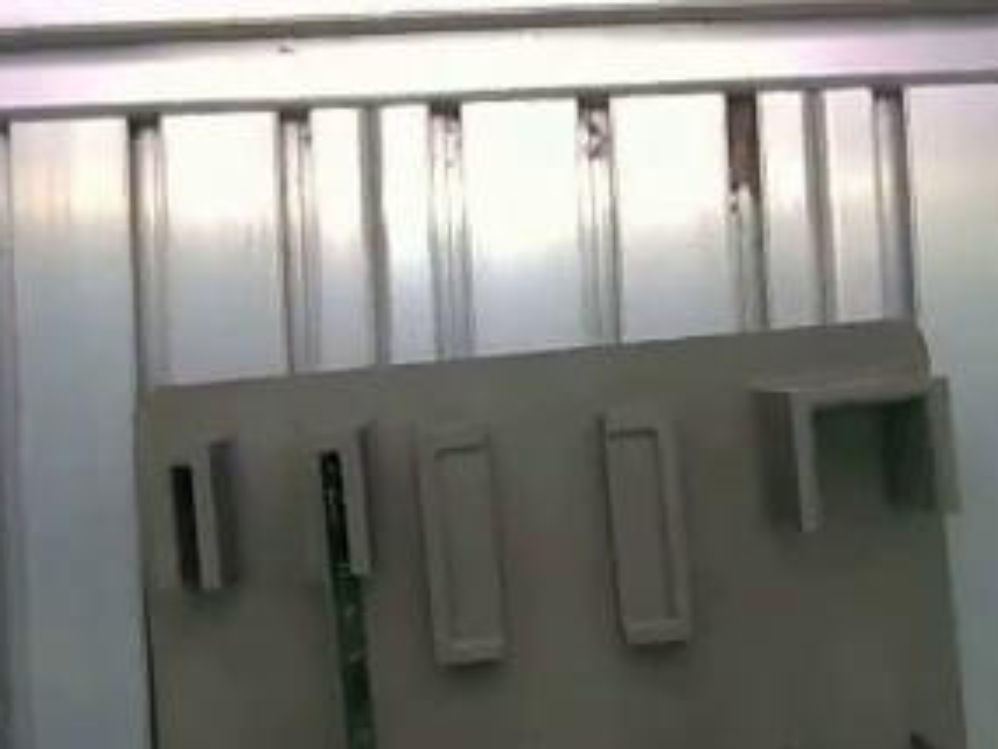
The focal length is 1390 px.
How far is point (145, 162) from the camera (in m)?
0.371
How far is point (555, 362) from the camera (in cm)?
36.0
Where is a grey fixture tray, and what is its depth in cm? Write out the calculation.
Pixel: (646, 561)
Edge pixels: (154, 688), (950, 621)
Size in the image = √((950 - 154)² + (688 - 621)²) = 799 px
Physical size ≈ 20.7 cm
Distance from the camera = focal length · physical size / size in the image = 1390 · 20.7 / 799 = 36.0 cm
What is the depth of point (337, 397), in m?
0.358
